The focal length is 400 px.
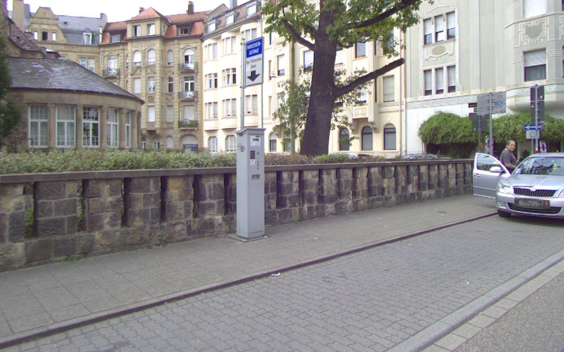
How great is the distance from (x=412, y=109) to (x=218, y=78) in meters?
25.8

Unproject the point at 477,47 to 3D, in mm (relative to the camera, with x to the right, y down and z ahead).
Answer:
(12742, -8159, 26734)

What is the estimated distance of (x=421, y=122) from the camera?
98.2 ft

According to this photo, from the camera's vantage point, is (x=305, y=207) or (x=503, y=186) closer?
(x=305, y=207)

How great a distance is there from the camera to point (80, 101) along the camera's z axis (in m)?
23.3

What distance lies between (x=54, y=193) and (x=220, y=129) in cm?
4384

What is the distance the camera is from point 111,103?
24611mm

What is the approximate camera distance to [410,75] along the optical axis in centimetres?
3027

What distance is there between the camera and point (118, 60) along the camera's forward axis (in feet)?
175

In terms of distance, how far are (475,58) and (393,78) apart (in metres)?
6.16

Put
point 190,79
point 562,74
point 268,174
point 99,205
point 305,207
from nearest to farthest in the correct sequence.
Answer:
point 99,205 < point 268,174 < point 305,207 < point 562,74 < point 190,79

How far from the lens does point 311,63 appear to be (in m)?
16.8

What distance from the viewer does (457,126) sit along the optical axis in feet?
88.5

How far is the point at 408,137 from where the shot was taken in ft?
103

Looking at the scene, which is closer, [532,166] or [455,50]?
[532,166]

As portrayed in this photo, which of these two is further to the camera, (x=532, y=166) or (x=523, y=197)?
(x=532, y=166)

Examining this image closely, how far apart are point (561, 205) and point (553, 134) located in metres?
18.1

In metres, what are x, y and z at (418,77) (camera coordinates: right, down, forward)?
(10.01, -7.01, 29.86)

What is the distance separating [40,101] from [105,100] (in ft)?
11.8

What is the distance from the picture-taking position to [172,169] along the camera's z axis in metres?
6.10

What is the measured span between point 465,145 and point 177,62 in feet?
123

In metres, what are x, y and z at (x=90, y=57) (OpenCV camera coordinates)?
(-26.86, -15.93, 53.85)

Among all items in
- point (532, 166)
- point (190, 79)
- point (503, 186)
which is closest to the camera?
point (503, 186)
